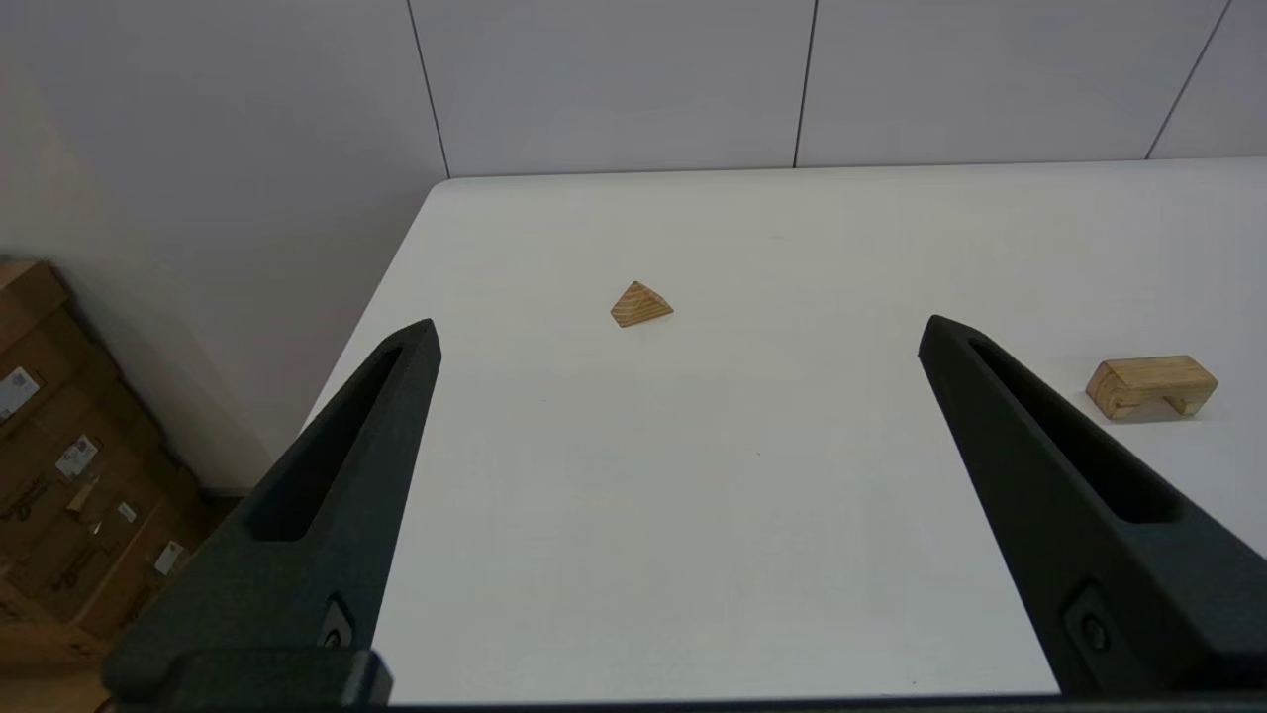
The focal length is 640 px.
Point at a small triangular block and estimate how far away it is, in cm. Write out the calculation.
Pixel: (640, 304)
Endpoints: (622, 327), (656, 293)
Span in pixels = sqrt((656 - 622)^2 + (327 - 293)^2) = 48 px
Physical span: about 4.2 cm
Depth = focal length * physical span / span in pixels = 640 * 4.2 / 48 = 56.0 cm
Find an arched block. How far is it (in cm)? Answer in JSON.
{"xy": [1152, 383], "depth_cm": 40.7}
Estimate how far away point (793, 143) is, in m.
0.71
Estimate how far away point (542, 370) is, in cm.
47.8
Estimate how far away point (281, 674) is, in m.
0.06
